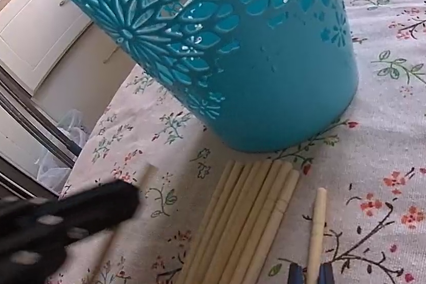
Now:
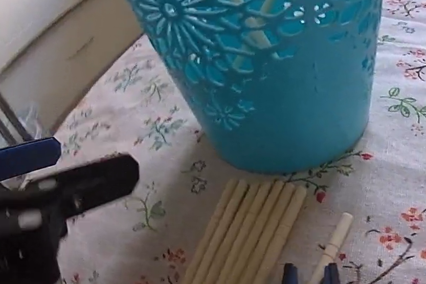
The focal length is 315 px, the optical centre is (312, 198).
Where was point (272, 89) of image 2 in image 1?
[233, 78]
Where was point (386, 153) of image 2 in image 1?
[373, 118]
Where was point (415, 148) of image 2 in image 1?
[402, 109]
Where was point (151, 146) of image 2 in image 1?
[166, 141]
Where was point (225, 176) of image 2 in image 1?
[225, 160]
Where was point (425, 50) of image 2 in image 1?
[420, 7]
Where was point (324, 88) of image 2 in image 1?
[283, 67]
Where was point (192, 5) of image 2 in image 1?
[140, 27]
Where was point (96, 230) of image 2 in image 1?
hidden
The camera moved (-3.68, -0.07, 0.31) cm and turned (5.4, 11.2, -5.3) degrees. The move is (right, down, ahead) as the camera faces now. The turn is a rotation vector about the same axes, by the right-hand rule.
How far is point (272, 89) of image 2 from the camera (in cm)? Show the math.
Match in image 1: (233, 78)
Lens distortion: too large to triangulate
Depth ≈ 11.4 cm
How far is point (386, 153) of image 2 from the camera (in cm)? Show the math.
Match in image 1: (373, 118)
Lens distortion: small
Corrected for the turn = (373, 118) rotated by (-5.4, -11.2, 5.3) degrees = (316, 153)
Shift in x = 316 - 386 = -70 px
Pixels from centre = 316 - 312 = 4 px
Depth = (focal length * move right - pixels from centre * move ahead) / shift = (315 * (-3.68) - 4 * 0.31) / (-70) = (-1159.2 - 1.24) / (-70) = -1160.44 / (-70) = 16.6 cm
